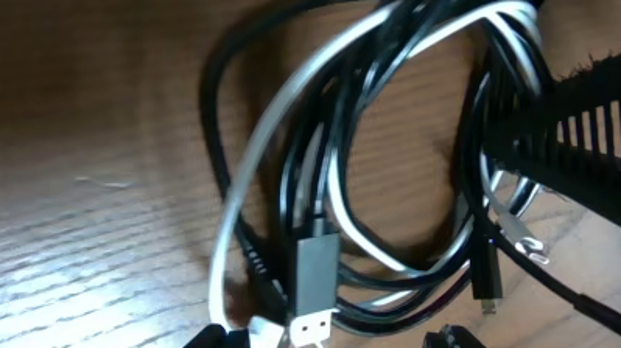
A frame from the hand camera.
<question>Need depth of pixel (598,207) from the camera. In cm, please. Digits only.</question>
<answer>16.2</answer>
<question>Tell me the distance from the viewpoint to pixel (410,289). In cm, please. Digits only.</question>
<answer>20.3</answer>
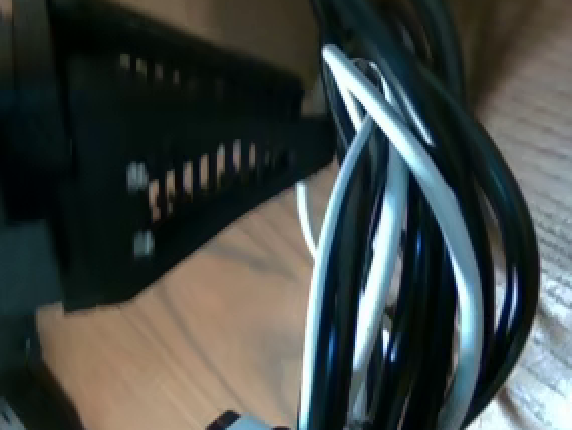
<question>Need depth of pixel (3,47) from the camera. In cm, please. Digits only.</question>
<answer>15.4</answer>
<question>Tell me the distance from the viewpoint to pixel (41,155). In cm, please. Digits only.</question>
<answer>14.6</answer>
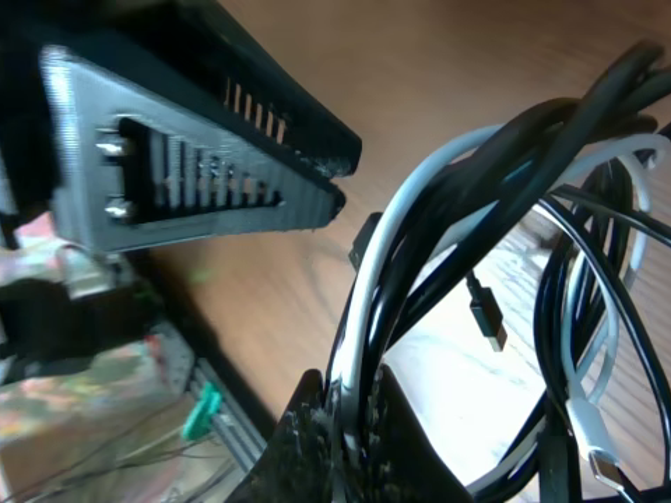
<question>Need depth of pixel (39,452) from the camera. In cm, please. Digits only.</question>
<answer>145.1</answer>
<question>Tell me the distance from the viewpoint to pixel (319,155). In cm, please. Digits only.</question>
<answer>15.6</answer>
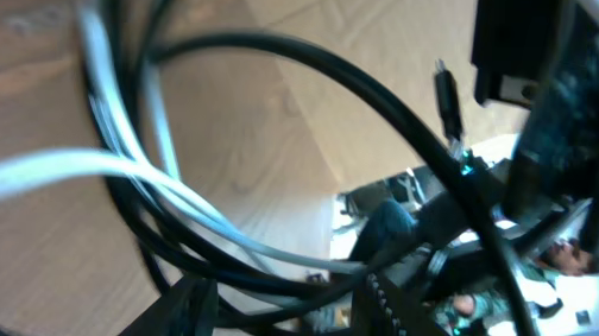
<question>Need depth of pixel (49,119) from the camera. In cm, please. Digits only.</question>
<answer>26.3</answer>
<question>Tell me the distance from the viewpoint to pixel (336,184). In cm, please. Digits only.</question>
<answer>93.3</answer>
